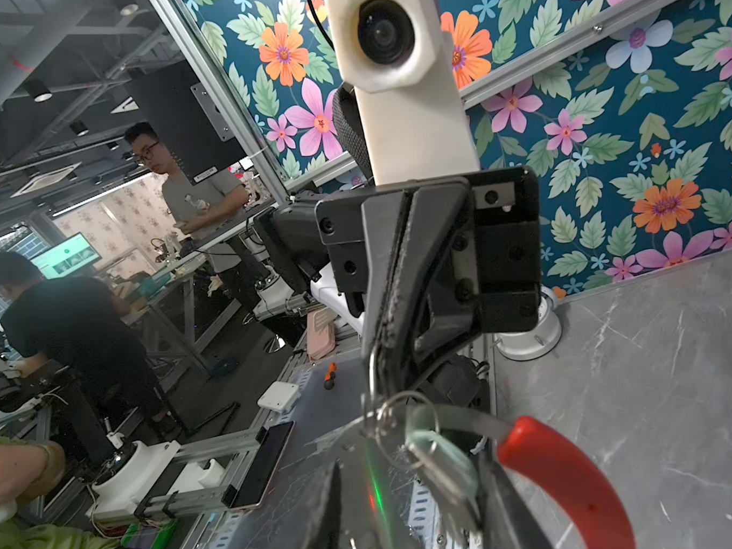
| distance camera to the spot at pixel (x=668, y=401) | 16.3 inches |
| depth to the spot at pixel (x=634, y=106) | 21.0 inches |
| camera range to the spot at pixel (x=222, y=54) | 26.4 inches |
| depth of the spot at pixel (x=440, y=292) | 6.1 inches |
| the spot at pixel (x=272, y=476) depth estimate | 27.3 inches |
| depth to the spot at pixel (x=441, y=120) | 6.2 inches |
